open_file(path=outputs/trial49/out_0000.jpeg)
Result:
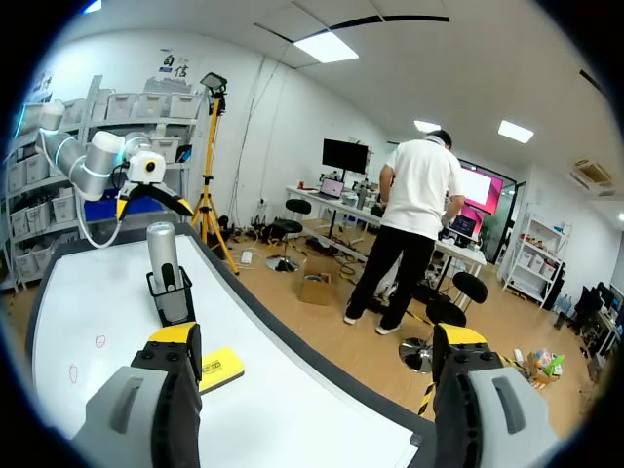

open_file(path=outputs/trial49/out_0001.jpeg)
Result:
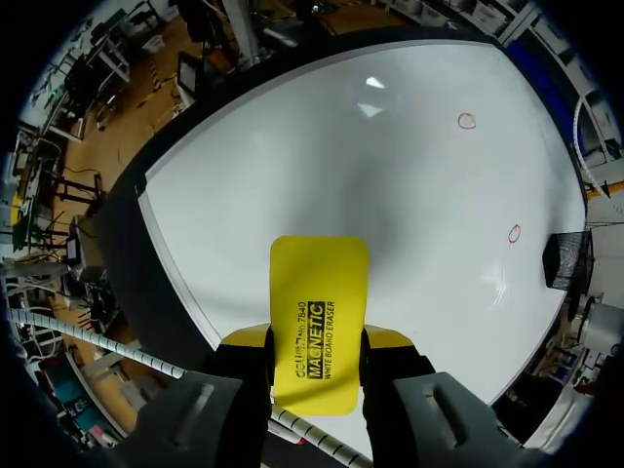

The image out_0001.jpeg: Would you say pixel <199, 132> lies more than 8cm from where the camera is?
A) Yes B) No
A
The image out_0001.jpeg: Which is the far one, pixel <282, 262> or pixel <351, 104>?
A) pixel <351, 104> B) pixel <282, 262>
A
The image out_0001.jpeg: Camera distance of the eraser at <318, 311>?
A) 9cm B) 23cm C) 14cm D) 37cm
A
